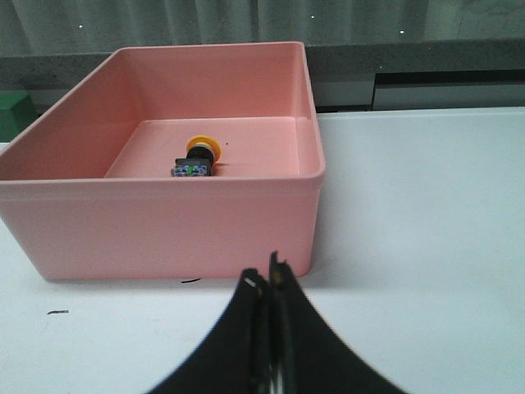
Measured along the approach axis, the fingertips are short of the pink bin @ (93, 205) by 0.156 meters.
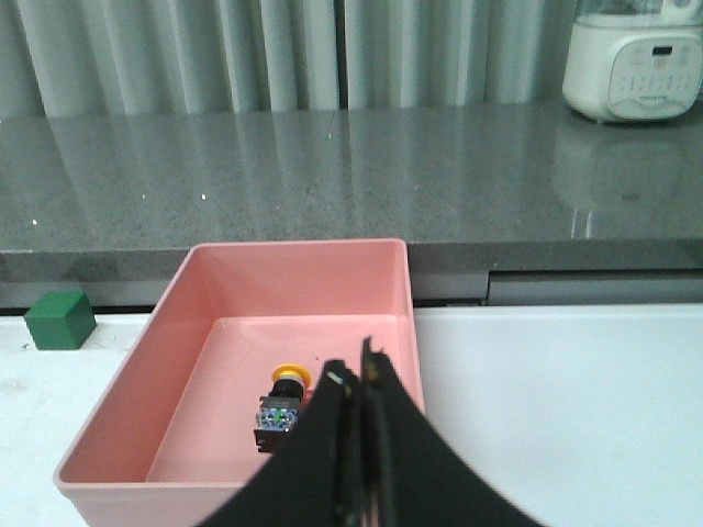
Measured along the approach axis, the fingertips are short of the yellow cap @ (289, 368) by 0.344 meters.
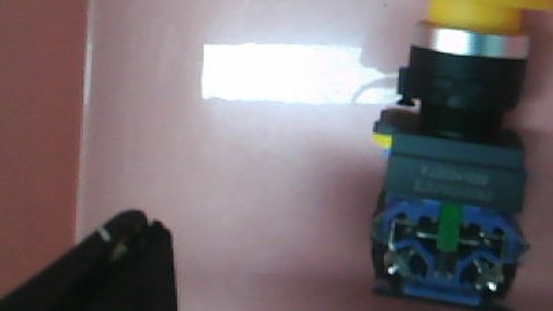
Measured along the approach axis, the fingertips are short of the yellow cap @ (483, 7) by 0.060 meters.
